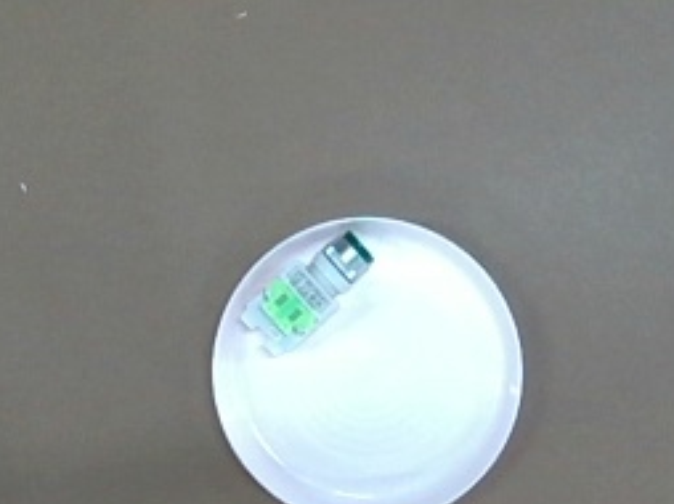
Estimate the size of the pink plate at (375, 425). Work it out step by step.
True span ≈ 18.5 cm
Opposite edges: (257, 262), (476, 482)
Apparent span = √((476 - 257)² + (482 - 262)²) = 310 px
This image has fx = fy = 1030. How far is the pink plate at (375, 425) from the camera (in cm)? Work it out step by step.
Depth = focal length × true span / apparent span = 1030 × 18.5 / 310 = 61.5 cm
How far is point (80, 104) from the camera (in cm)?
61.5
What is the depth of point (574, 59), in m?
0.606
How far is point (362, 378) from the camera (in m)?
0.626
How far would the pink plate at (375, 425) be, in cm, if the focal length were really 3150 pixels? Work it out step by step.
Depth = focal length × true span / apparent span = 3150 × 18.5 / 310 = 188.0 cm
